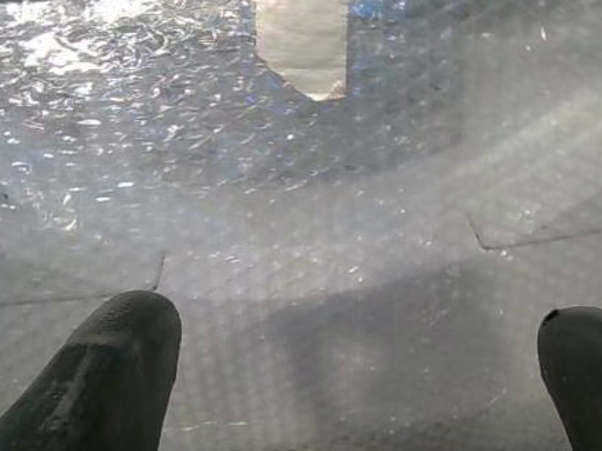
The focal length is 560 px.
depth at pixel (402, 181): 9 in.
true distance pixel (386, 337) to pixel (317, 428): 3 in.
estimated depth of pixel (317, 428): 11 in.
nearest pick (pixel (232, 168), pixel (520, 295)): Pixel (232, 168).
pixel (470, 76) camera range: 9 in.
pixel (386, 337) z distance from camera: 11 in.
